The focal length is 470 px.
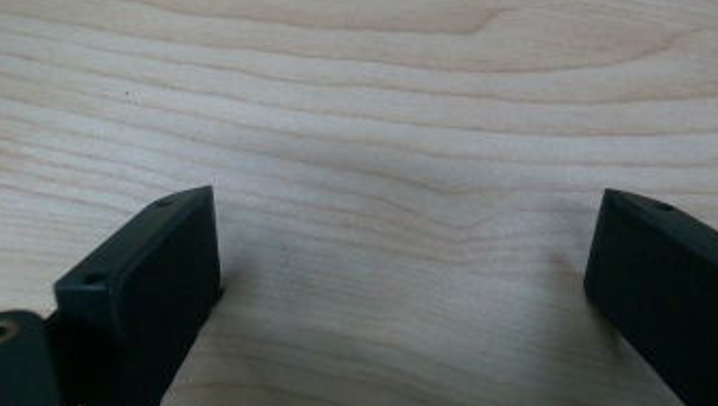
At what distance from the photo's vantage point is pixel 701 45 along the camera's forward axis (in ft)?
0.43

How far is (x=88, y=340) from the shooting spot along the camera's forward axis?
0.06 m

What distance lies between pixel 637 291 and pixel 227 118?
0.326 feet

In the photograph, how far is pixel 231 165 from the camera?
115 mm

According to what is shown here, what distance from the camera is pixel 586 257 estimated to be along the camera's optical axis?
0.334 ft

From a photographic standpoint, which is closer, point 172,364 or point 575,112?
point 172,364

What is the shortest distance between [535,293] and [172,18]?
4.97 inches

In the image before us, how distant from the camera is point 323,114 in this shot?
12.2cm

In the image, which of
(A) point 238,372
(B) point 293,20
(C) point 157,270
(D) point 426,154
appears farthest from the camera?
(B) point 293,20

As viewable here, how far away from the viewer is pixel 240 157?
116mm

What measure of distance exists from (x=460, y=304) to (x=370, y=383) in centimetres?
2.5

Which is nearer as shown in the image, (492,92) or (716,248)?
(716,248)

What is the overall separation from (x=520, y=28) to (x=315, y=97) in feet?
0.21

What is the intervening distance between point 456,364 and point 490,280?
2.0 cm

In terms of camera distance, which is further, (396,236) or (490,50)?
(490,50)

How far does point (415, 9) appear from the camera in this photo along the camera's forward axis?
139 millimetres

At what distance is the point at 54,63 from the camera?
0.13m

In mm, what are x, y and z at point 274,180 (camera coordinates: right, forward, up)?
(-21, 113, 5)

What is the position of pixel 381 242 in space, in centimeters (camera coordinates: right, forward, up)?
(0.5, 10.6, -0.9)

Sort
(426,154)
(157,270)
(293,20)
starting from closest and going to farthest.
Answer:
(157,270) → (426,154) → (293,20)

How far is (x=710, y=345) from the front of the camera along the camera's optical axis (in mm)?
65

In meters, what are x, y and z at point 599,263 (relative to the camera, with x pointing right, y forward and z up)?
(0.046, 0.089, -0.012)

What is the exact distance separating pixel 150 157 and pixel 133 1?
0.06m
